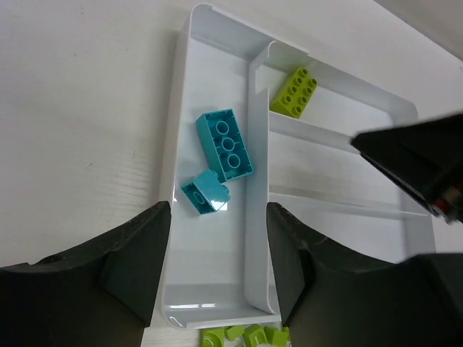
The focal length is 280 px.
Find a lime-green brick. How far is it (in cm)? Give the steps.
Location: (290, 101)
Endpoints: (282, 85), (308, 101)
Apparent size = √((308 − 282)² + (101 − 85)²) = 31 px
Actual size ≈ 3.3 cm
Distance from the camera = focal length × actual size / apparent size = 280 × 3.3 / 31 = 29.8 cm
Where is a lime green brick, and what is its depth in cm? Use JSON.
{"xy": [234, 332], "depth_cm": 24.3}
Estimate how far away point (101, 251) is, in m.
0.082
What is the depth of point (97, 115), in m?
0.230
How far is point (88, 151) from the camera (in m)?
0.222
